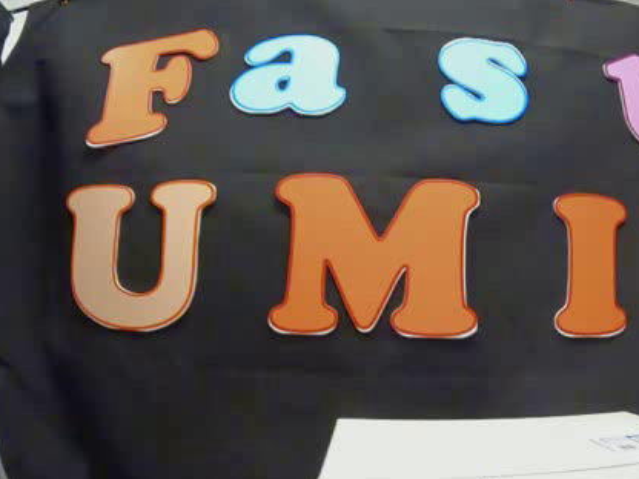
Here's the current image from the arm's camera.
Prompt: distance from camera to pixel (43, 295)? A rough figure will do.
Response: Approximately 0.90 m.

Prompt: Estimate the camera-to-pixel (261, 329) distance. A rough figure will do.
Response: Approximately 0.85 m.

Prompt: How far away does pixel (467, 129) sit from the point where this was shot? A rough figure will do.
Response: Approximately 0.93 m.

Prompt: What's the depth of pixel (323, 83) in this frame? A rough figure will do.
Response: Approximately 0.97 m.

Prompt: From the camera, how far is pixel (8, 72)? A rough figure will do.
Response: Approximately 0.99 m.

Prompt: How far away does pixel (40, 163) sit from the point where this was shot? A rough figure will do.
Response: Approximately 0.96 m.

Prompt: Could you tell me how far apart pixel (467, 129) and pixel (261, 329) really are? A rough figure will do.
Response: Approximately 0.59 m.

